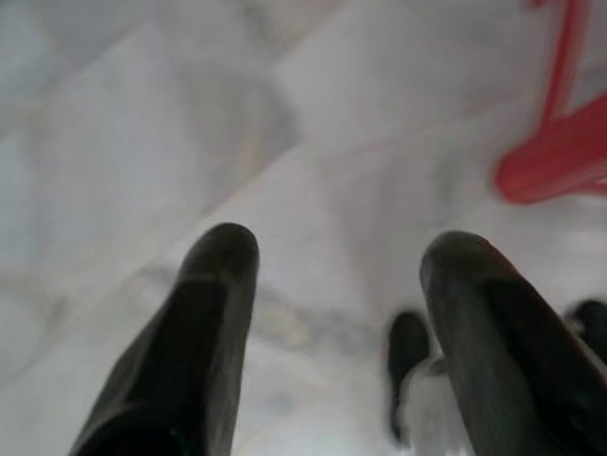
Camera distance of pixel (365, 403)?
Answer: 0.623 m.
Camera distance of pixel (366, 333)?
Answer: 0.632 m.
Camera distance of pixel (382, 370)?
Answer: 0.624 m.
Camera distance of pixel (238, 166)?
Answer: 0.685 m.
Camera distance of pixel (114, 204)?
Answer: 0.772 m.
